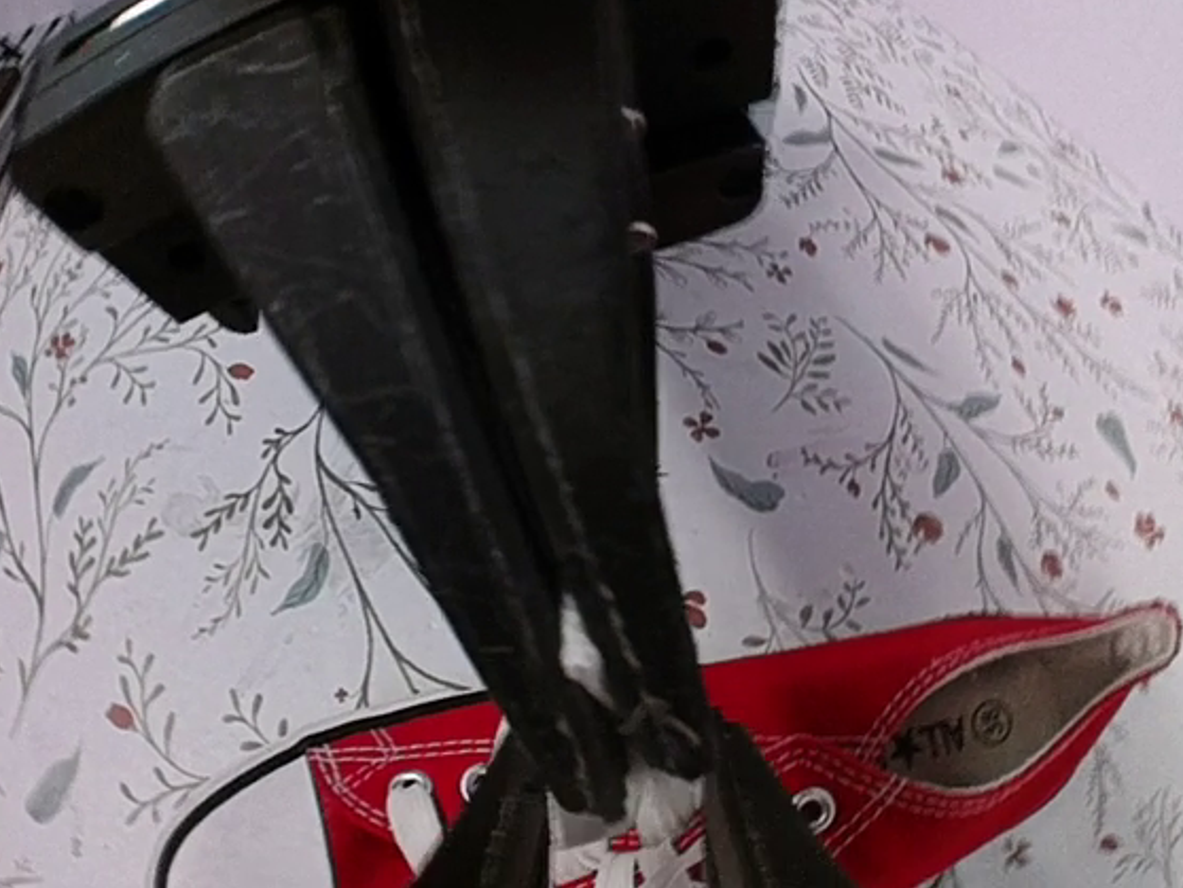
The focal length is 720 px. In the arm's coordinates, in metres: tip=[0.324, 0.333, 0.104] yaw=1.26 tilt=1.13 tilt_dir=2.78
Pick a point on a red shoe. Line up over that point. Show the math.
Red shoe: pixel (952, 727)
Where the gripper would land: (625, 751)
Gap right in the picture ≈ 0.099 m
Gap up in the picture ≈ 0.014 m
Picture right, in the arm's axes = (cos(yaw), sin(yaw)) = (cos(1.26), sin(1.26)) = (0.306, 0.952)
Picture up, in the arm's axes = (-sin(yaw), cos(yaw)) = (-0.952, 0.306)
Move = gap right * picture right + gap up * picture up = 0.099 * (0.306, 0.952) + 0.014 * (-0.952, 0.306) = (0.017, 0.099) m
Goal = tip + move = (0.324, 0.333) + (0.017, 0.099) = (0.341, 0.432) m
Distance to move = sqrt(0.017^2 + 0.099^2) = 0.100 m
Already lined up (within 0.02 m)? 0.100 >= 0.02, so no
